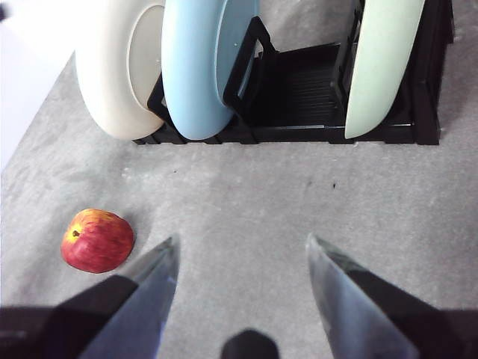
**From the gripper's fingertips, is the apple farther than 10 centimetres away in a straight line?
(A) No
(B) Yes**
(B) Yes

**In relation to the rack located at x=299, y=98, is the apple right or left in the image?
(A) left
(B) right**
(A) left

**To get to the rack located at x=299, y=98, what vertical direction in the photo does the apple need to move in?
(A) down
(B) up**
(B) up

